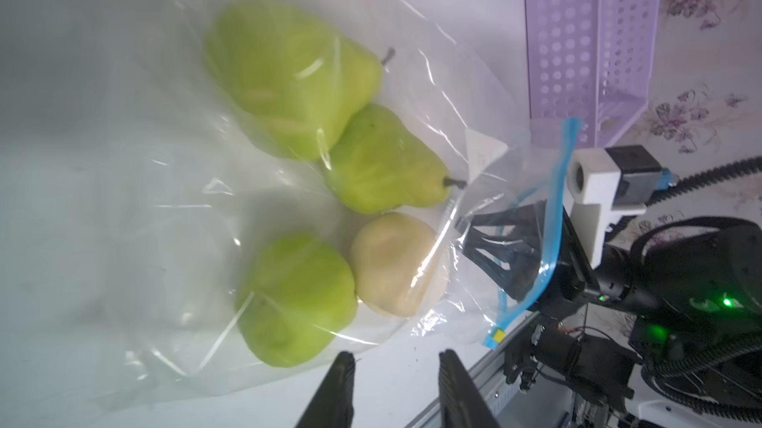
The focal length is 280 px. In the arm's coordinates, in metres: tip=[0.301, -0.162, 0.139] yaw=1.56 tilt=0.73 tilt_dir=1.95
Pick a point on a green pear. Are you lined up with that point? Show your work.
Green pear: at (295, 296)
Going straight down, the gripper lands at: (305, 276)
Offset right in the image ≈ -0.008 m
Offset up in the image ≈ -0.007 m
Image right, in the arm's axes = (cos(yaw), sin(yaw)) = (cos(1.56), sin(1.56)) = (0.011, 1.000)
Image up, in the arm's axes = (-sin(yaw), cos(yaw)) = (-1.000, 0.011)
Move = offset right × image right + offset up × image up = -0.008 × (0.011, 1.000) + (-0.007) × (-1.000, 0.011) = (0.007, -0.008) m
Target = tip + move = (0.301, -0.162) + (0.007, -0.008) = (0.308, -0.170) m
Distance to move = √(0.007² + (-0.008)²) = 0.011 m
Lined up (within 0.02 m)? 0.011 < 0.02, so yes
